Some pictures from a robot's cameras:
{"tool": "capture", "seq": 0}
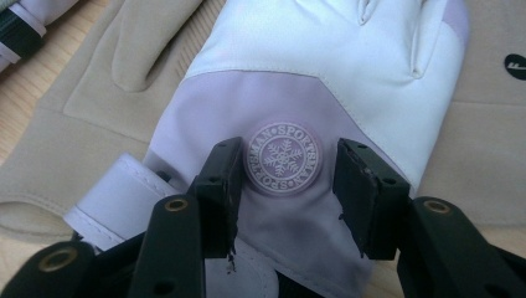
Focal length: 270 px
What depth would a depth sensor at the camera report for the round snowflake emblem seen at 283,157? 3.9in
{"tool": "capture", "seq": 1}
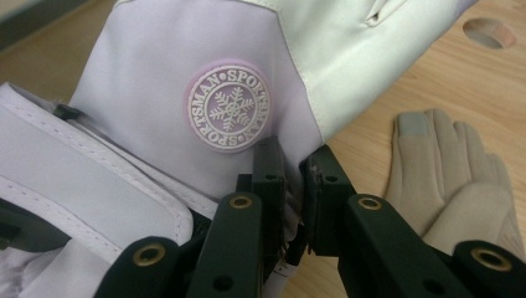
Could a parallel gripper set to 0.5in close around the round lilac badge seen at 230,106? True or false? false
